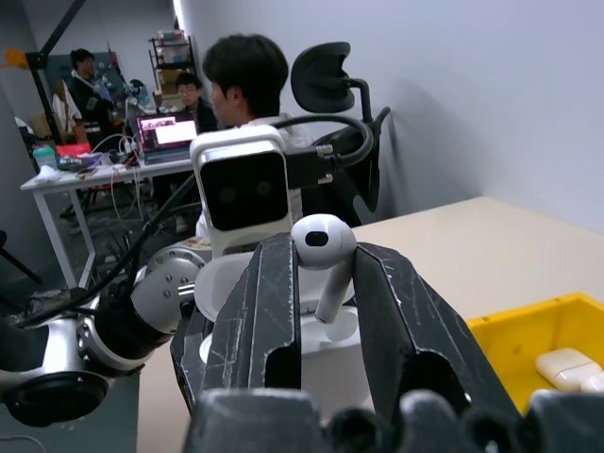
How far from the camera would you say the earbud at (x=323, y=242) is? Its depth is about 98 mm.
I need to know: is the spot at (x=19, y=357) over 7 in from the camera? Yes.
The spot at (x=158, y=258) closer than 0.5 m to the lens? Yes.
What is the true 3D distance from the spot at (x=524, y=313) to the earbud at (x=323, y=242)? They're about 364 mm apart.
